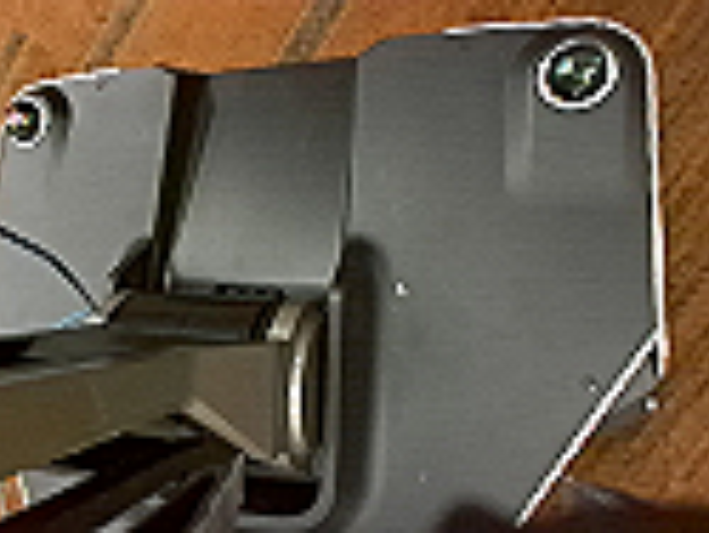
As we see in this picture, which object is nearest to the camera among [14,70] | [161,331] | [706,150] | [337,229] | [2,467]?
[2,467]

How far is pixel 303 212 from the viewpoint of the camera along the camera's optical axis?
1.538ft

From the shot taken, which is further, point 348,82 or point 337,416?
point 348,82

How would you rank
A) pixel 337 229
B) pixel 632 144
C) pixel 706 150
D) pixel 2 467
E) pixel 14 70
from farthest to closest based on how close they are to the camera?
pixel 14 70 → pixel 706 150 → pixel 337 229 → pixel 632 144 → pixel 2 467

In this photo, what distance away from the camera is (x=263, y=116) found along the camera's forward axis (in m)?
0.501

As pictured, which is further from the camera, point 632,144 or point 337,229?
point 337,229

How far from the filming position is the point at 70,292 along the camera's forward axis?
48.9 cm

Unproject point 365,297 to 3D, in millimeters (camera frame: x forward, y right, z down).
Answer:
(404, 9, 25)

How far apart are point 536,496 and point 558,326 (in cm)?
11.8

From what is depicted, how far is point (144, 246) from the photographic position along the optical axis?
0.473 meters

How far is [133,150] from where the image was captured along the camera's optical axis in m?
0.498

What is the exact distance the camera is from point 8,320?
1.666 ft

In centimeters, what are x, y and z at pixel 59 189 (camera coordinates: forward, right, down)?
(51.3, -30.6, -8.0)

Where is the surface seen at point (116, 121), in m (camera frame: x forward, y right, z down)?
(0.510, -0.244, -0.148)

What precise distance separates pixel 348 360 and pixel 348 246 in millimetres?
91

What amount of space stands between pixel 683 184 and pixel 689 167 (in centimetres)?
2.0

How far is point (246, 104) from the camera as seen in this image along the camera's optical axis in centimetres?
50.9

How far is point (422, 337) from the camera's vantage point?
39.1cm

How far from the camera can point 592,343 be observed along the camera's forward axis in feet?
1.216

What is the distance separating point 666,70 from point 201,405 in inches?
25.52

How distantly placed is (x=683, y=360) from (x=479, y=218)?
381 millimetres

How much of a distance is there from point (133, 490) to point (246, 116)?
379mm
